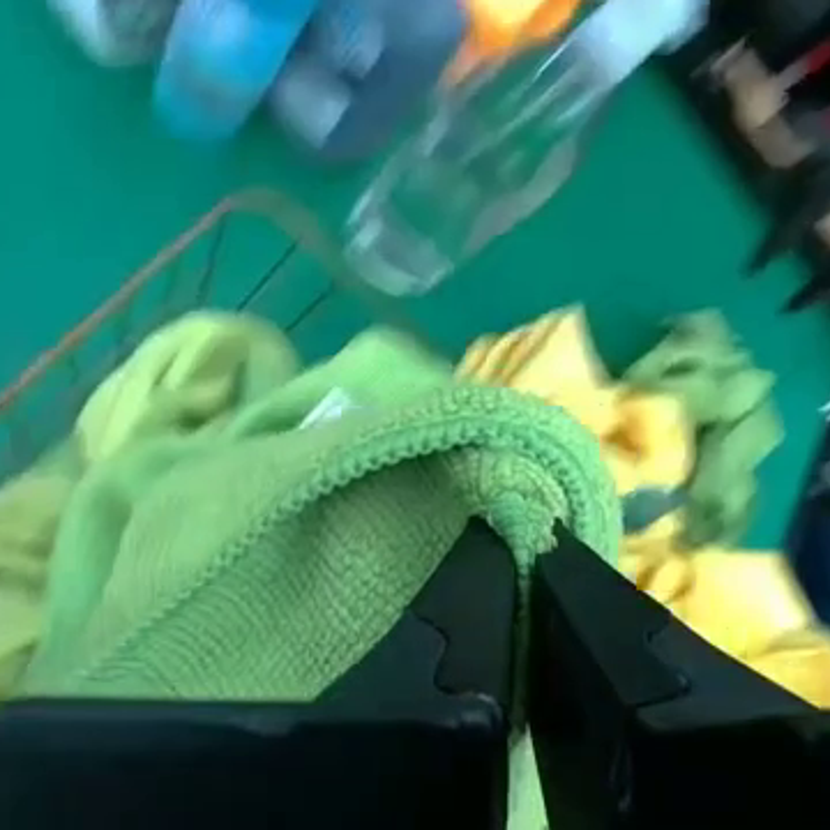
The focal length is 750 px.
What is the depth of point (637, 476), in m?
0.498
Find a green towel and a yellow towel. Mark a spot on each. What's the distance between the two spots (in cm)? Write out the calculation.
Green towel: pixel (699, 370), depth ~ 54.6 cm
Yellow towel: pixel (729, 591), depth ~ 43.1 cm
Difference in the image plane ~ 13.9 cm
Depth difference = 54.6 - 43.1 = 11.5 cm
Total distance = sqrt(difference in the image plane**2 + depth difference**2) = sqrt(13.9**2 + 11.5**2) = 18.0 cm
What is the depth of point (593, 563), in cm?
8.6
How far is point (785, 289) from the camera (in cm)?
76.1
